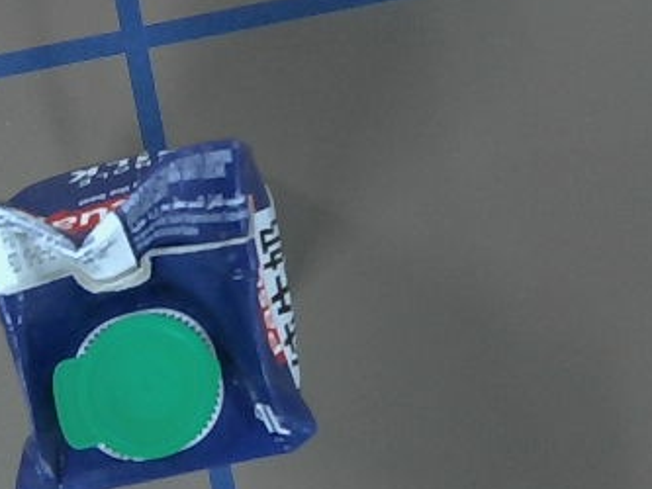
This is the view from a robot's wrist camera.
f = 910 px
Verify: the spot at pixel column 425, row 90 has smaller depth from the camera than the milk @ column 157, row 327. True or false? false
Going by depth from the camera, is the spot at pixel column 128, row 443 the nearer one relative to the spot at pixel column 282, row 92? True or false? true
What's the camera's distance to the spot at pixel column 138, row 462? Report lengths in millimetres. Number only. 204
